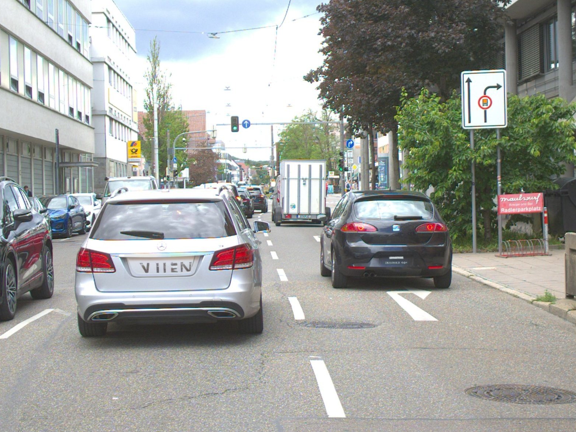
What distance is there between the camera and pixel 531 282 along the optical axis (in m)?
19.0

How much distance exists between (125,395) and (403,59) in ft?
83.3

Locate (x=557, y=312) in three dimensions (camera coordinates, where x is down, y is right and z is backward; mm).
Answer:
(1149, 3230, -15169)

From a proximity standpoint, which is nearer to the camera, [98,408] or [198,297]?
[98,408]

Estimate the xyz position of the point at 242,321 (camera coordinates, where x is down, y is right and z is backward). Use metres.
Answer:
(0.96, -0.41, -11.52)

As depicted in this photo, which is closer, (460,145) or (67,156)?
(460,145)

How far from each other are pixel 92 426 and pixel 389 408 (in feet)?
6.83

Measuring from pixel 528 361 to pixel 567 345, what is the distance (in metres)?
1.21

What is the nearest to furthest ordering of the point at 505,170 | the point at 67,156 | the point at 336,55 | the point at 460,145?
the point at 460,145 < the point at 505,170 < the point at 336,55 < the point at 67,156

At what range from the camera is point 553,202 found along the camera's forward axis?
24349 mm

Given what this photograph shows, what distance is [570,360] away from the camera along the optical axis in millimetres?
11128

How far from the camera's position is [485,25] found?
32652mm

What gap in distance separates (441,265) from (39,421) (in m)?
10.1

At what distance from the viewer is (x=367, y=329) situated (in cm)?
1344

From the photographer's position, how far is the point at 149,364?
35.6 feet

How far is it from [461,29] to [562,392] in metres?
23.4

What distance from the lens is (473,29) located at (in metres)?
31.8

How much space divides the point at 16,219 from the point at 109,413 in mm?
7559

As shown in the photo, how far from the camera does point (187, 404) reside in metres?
8.91

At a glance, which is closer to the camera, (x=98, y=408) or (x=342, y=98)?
(x=98, y=408)

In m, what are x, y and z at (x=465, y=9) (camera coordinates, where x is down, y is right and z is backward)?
(-5.29, 4.59, -32.58)

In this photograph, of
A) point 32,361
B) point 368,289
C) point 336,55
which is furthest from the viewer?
point 336,55

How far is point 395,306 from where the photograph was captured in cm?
1568
